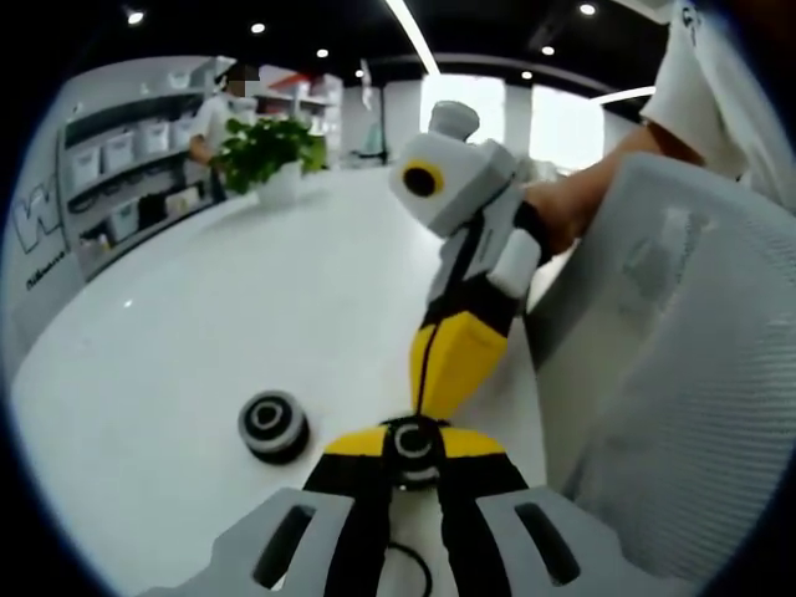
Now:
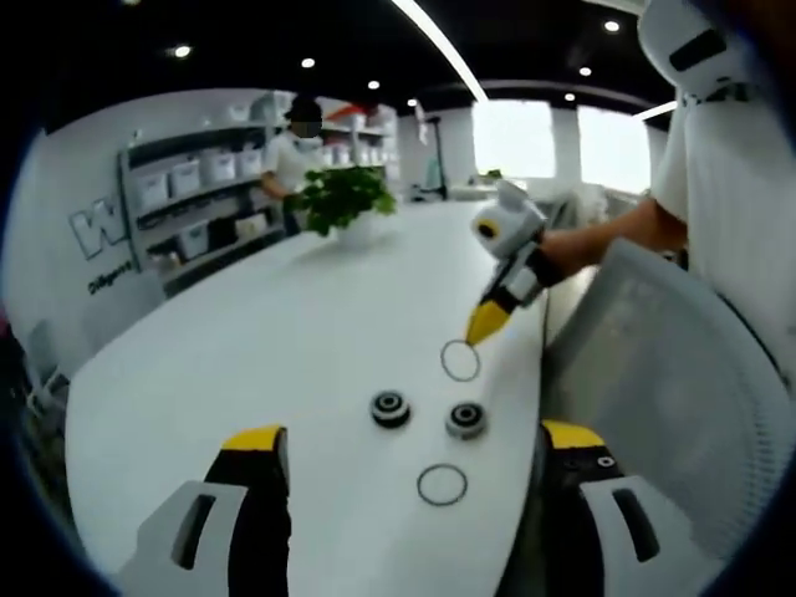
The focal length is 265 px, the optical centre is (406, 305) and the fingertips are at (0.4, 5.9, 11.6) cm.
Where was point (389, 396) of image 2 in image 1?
[268, 404]
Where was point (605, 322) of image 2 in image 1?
[624, 270]
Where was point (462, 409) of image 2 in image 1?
[403, 431]
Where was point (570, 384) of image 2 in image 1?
[569, 357]
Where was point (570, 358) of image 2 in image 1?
[567, 329]
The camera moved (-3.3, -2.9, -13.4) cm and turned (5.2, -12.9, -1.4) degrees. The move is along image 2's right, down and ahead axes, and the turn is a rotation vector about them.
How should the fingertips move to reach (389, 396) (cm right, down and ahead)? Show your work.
In image 1: (268, 404)
Lens distortion: too large to triangulate
Estimated depth ≈ 27.5 cm
Right of the camera ≈ -1.8 cm
Down from the camera ≈ 9.9 cm
Offset = (right, down, depth) − fingertips = (-1.8, 9.9, 27.5) − (0.4, 5.9, 11.6) = (-2.2, 4.0, 15.9) cm
Is that point where the fingertips would close? no
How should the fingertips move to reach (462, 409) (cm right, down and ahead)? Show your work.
In image 1: (403, 431)
Lens distortion: small
With the camera's turn undone = (403, 431) rotated by (-5.2, 12.9, 1.4) degrees = (461, 466)
Disparity in y = 466 − 409 = 57 px
Pixels from centre = 466 − 305 = 161 px
Depth = (focal length × move down − pixels from centre × move ahead) / disparity = (265 × (-2.9) − 161 × (-13.4)) / 57 = (-768.5 − (-2157.4)) / 57 = 1388.9 / 57 = 24.4 cm
Right of the camera ≈ 5.5 cm
Down from the camera ≈ 10.4 cm
Offset = (right, down, depth) − fingertips = (5.5, 10.4, 24.4) − (0.4, 5.9, 11.6) = (5.1, 4.5, 12.8) cm
Is that point where the fingertips would close? no
